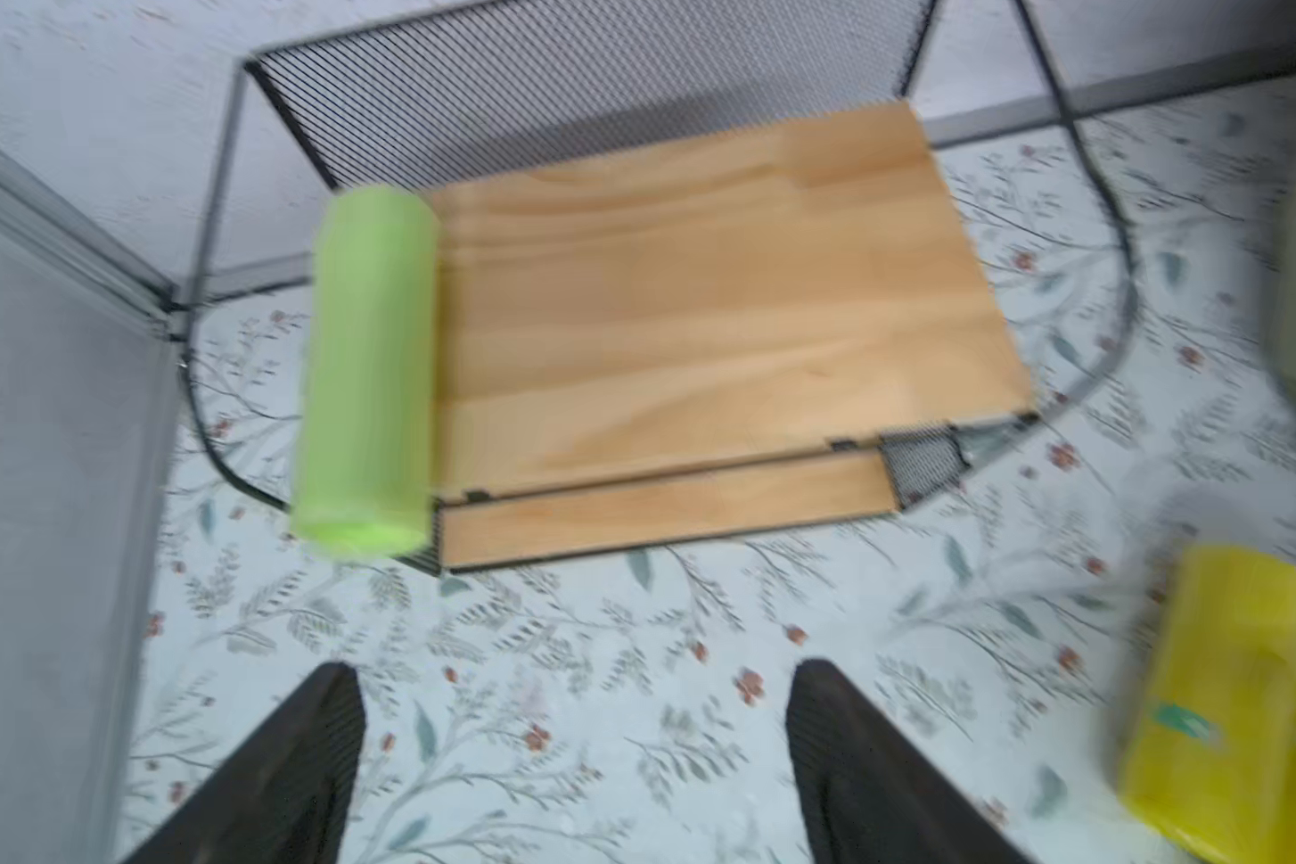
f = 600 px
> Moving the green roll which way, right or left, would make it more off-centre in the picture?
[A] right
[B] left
B
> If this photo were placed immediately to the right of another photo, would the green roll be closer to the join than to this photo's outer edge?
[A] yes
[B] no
A
